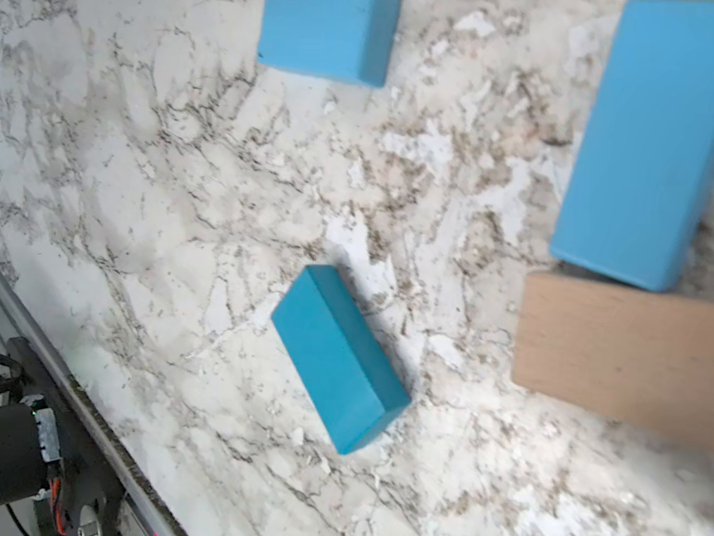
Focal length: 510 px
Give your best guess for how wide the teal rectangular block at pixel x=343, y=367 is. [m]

The teal rectangular block at pixel x=343, y=367: about 0.032 m.

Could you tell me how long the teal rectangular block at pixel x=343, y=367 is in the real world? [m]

Somewhere around 0.060 m.

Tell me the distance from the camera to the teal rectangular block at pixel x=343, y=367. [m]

Around 0.177 m.

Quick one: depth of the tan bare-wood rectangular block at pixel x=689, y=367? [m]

About 0.111 m from the camera.

